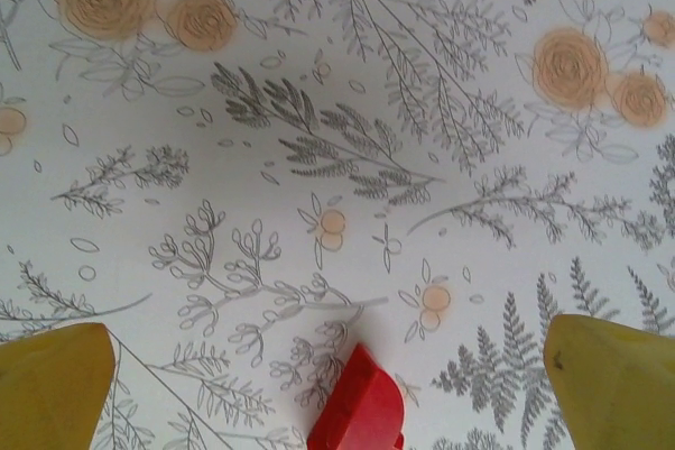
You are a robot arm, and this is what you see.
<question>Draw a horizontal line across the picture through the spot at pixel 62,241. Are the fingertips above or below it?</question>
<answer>Below.</answer>
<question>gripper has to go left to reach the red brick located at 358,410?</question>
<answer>No.</answer>
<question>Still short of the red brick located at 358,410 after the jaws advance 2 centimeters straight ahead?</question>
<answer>Yes.</answer>
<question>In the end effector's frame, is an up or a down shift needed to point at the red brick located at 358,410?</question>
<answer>Down.</answer>
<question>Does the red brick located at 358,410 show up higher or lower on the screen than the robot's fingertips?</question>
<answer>Lower.</answer>
